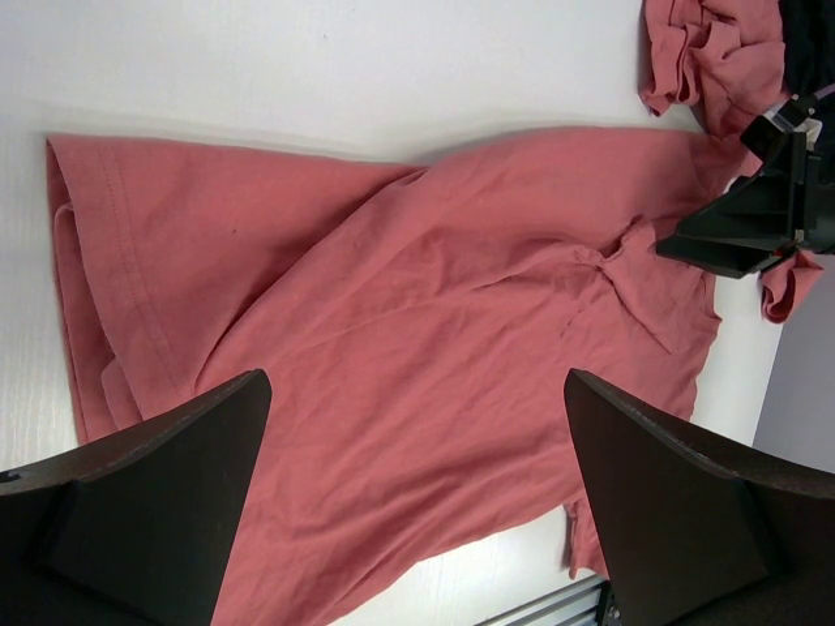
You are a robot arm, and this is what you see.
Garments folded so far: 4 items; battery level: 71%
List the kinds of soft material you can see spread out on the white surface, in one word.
Fabric
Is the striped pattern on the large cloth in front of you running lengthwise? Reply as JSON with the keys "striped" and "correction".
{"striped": false, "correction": "The large cloth is a plain solid colour, with no stripes."}
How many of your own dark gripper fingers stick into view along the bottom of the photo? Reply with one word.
Two
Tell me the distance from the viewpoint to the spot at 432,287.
35.7 centimeters.
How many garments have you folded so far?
I have folded 4 items so far.
